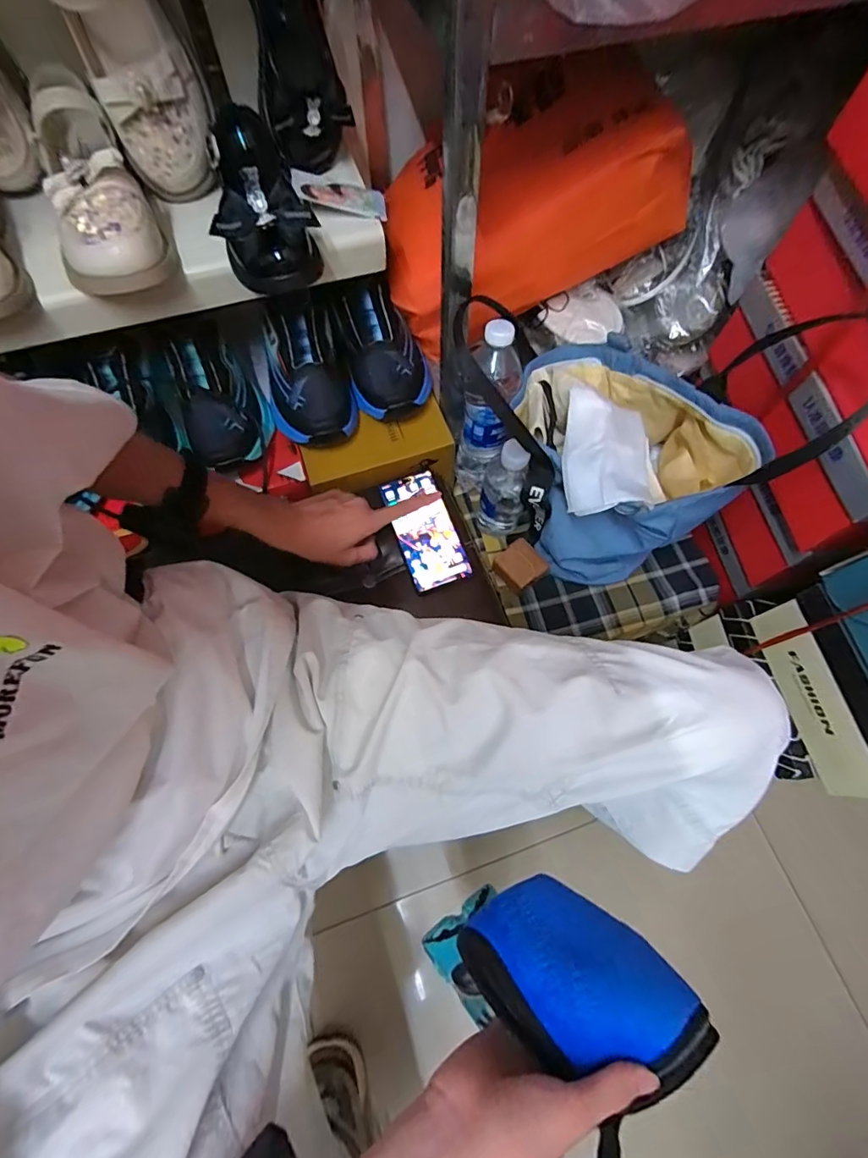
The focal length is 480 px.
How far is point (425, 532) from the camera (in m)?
0.596
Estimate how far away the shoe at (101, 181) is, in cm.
41.7
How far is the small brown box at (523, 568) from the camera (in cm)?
64.1
